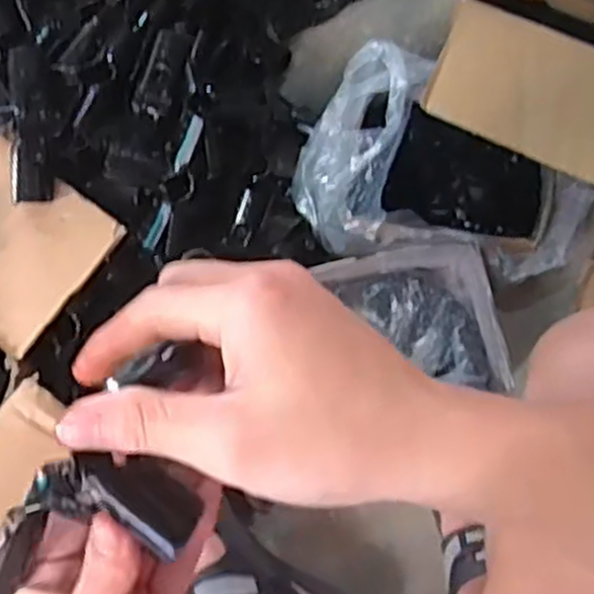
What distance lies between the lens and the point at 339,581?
764mm

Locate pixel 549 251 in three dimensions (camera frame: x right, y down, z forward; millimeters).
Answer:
(239, -44, 725)

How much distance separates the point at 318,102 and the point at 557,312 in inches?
12.84

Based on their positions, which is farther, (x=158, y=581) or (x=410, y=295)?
(x=410, y=295)

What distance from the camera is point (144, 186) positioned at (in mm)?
672

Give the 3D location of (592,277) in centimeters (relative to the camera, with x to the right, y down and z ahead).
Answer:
(28.7, -2.0, 74.6)

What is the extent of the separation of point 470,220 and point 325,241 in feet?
0.534

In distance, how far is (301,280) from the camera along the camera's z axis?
0.303 meters

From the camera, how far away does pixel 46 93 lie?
2.208 feet

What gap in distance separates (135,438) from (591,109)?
0.515 m

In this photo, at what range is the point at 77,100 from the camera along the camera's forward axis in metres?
0.677

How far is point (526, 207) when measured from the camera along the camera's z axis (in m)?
0.769

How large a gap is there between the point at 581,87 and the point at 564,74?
19mm

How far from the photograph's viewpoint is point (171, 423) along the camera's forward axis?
0.291 metres

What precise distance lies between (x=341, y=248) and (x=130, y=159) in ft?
0.670

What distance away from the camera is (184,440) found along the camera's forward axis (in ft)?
0.948

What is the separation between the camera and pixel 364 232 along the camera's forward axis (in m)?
0.694

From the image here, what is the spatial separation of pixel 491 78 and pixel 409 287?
0.718 feet

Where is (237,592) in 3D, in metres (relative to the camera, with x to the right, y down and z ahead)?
(-0.045, 0.232, 0.682)
